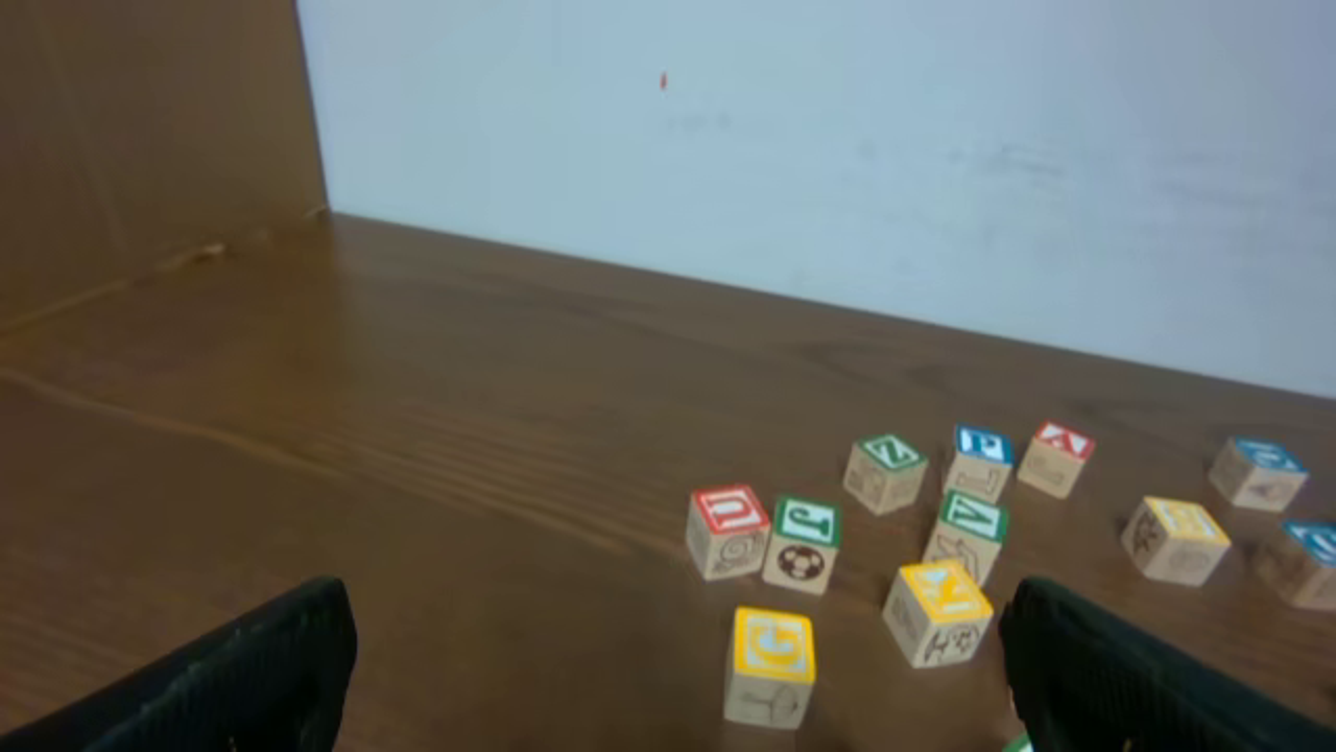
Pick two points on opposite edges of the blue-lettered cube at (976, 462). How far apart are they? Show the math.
True span ≈ 2.9 cm
Edges: (955, 458), (1008, 470)
Span in pixels = sqrt((1008 - 955)^2 + (470 - 458)^2) = 54 px
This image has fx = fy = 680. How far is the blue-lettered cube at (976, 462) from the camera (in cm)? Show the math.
Distance = focal length * true span / span in pixels = 680 * 2.9 / 54 = 36.5 cm
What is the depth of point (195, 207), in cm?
56.4
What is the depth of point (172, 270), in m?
0.555
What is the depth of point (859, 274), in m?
0.597
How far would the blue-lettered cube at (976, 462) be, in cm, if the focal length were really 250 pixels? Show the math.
Distance = focal length * true span / span in pixels = 250 * 2.9 / 54 = 13.4 cm
